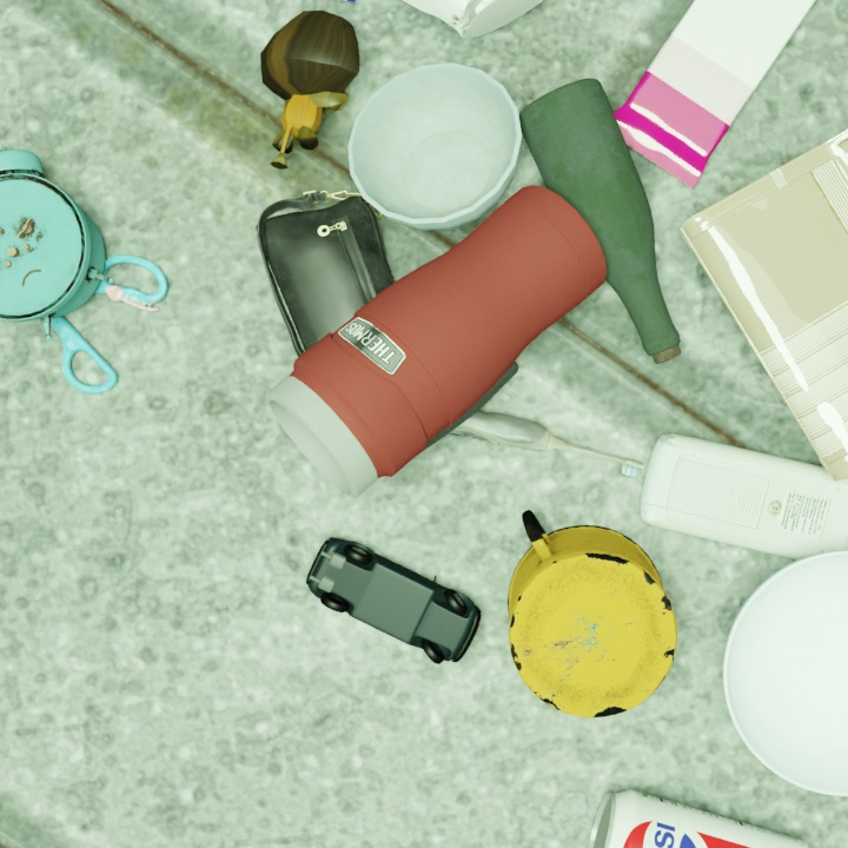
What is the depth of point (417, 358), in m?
0.591
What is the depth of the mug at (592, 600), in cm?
65.3
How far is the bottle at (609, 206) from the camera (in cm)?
66.0
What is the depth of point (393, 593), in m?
0.669
